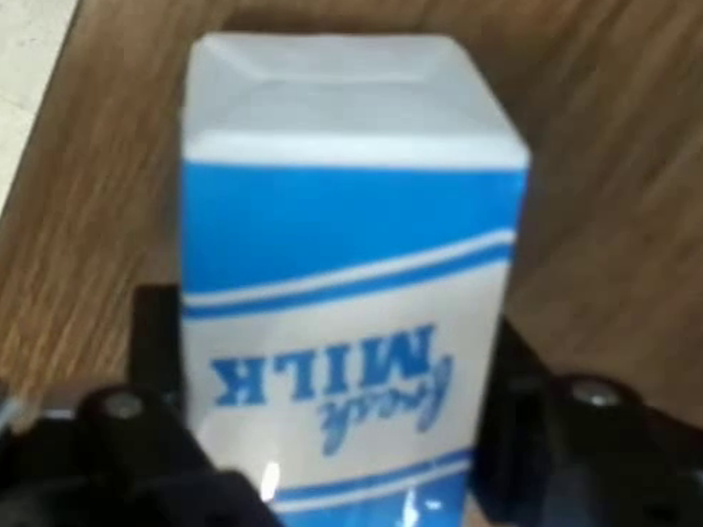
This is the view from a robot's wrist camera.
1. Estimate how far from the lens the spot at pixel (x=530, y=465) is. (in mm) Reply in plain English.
Maybe 140 mm.
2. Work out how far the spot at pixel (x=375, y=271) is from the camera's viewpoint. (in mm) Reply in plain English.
133 mm from the camera.
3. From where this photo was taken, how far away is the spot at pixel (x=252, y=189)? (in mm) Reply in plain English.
Depth: 126 mm.
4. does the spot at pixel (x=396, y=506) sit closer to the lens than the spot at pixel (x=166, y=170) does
Yes.
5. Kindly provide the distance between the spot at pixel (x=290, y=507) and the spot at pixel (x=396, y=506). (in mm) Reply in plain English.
Best guess: 15 mm.
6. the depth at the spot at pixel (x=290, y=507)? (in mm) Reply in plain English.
About 147 mm from the camera.
